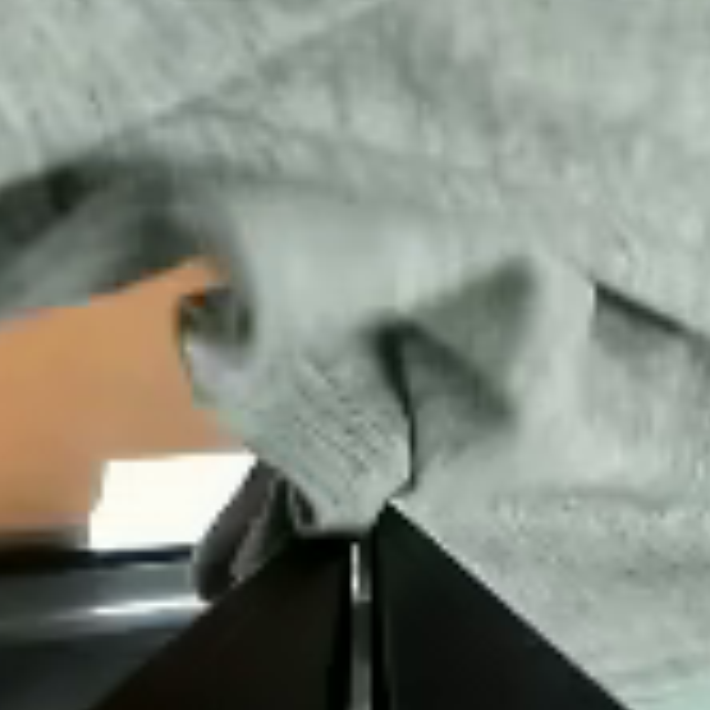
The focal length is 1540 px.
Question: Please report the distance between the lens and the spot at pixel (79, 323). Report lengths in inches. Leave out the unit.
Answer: 7.7

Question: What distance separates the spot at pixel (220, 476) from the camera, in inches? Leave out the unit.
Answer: 8.6

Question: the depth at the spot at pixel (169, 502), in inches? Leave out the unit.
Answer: 8.6

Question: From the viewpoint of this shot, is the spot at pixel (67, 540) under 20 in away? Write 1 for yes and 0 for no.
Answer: 1

